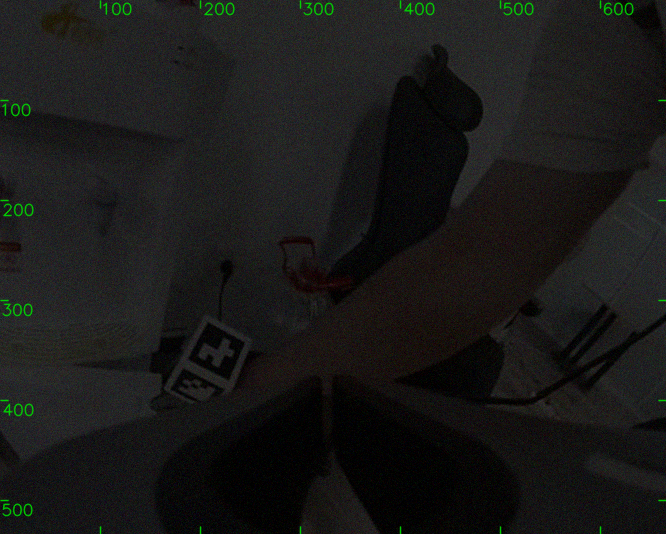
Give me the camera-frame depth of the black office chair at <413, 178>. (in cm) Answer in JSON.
{"answer_cm": 79.5}
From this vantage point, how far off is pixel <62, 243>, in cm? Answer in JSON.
{"answer_cm": 24.9}
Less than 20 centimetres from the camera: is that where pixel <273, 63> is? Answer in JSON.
{"answer": false}
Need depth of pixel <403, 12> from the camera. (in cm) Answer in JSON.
{"answer_cm": 57.2}
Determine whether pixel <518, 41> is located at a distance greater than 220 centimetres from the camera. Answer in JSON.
{"answer": false}
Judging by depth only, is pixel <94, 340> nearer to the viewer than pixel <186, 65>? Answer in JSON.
{"answer": false}
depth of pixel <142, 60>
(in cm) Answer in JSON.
{"answer_cm": 17.8}
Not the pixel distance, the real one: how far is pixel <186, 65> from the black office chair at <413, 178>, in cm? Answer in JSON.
{"answer_cm": 69.9}
